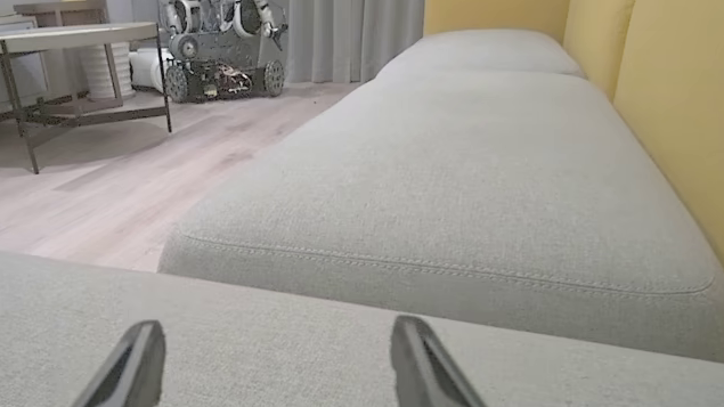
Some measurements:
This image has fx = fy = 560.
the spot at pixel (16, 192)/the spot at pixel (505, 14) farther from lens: The spot at pixel (505, 14).
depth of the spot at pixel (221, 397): 259mm.
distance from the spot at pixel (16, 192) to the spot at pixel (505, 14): 2132mm.
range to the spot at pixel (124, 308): 354mm.
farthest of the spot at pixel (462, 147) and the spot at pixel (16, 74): The spot at pixel (16, 74).
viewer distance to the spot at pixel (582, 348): 346mm.
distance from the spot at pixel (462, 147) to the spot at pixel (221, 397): 555mm.
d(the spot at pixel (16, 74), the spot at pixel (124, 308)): 2795mm.
